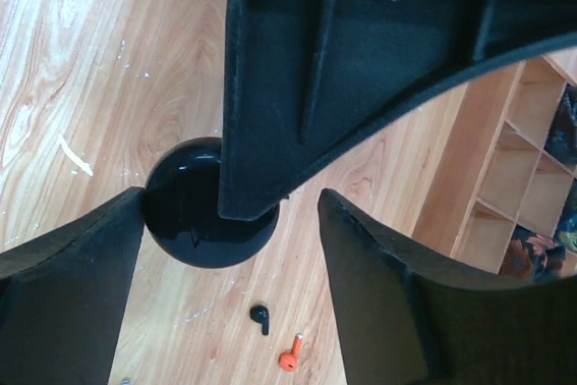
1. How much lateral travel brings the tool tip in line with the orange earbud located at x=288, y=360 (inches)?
1.7 to the right
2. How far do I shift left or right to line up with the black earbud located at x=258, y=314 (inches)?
0.6 to the right
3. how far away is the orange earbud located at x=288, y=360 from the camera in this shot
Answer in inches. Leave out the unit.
14.2
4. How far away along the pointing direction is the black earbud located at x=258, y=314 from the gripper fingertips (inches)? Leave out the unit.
1.1
